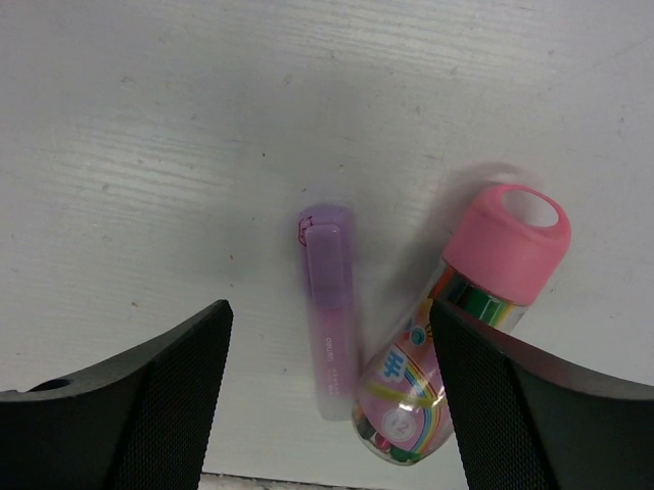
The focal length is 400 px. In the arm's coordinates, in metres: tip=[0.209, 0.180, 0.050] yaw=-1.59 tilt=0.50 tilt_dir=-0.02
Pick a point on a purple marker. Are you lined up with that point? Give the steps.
Purple marker: pixel (329, 311)
Spot straight below the gripper: (332, 264)
Gap right in the image ≈ -0.002 m
Gap up in the image ≈ -0.025 m
Image right, in the arm's axes = (cos(yaw), sin(yaw)) = (cos(-1.59), sin(-1.59)) = (-0.019, -1.000)
Image up, in the arm's axes = (-sin(yaw), cos(yaw)) = (1.000, -0.019)
Move = gap right × image right + gap up × image up = -0.002 × (-0.019, -1.000) + (-0.025) × (1.000, -0.019) = (-0.025, 0.002) m
Target = tip + move = (0.209, 0.180) + (-0.025, 0.002) = (0.184, 0.182) m
Length of the move = √((-0.025)² + 0.002²) = 0.025 m
Lined up (within 0.02 m)? 0.025 ≥ 0.02, so no
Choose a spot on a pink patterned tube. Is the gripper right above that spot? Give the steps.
Pink patterned tube: pixel (403, 392)
Spot straight below the gripper: (332, 264)
Gap right in the image ≈ 0.031 m
Gap up in the image ≈ -0.050 m
Image right, in the arm's axes = (cos(yaw), sin(yaw)) = (cos(-1.59), sin(-1.59)) = (-0.019, -1.000)
Image up, in the arm's axes = (-sin(yaw), cos(yaw)) = (1.000, -0.019)
Move = gap right × image right + gap up × image up = 0.031 × (-0.019, -1.000) + (-0.050) × (1.000, -0.019) = (-0.051, -0.030) m
Target = tip + move = (0.209, 0.180) + (-0.051, -0.030) = (0.158, 0.150) m
Length of the move = √((-0.051)² + (-0.030)²) = 0.059 m
Lined up (within 0.02 m)? 0.059 ≥ 0.02, so no
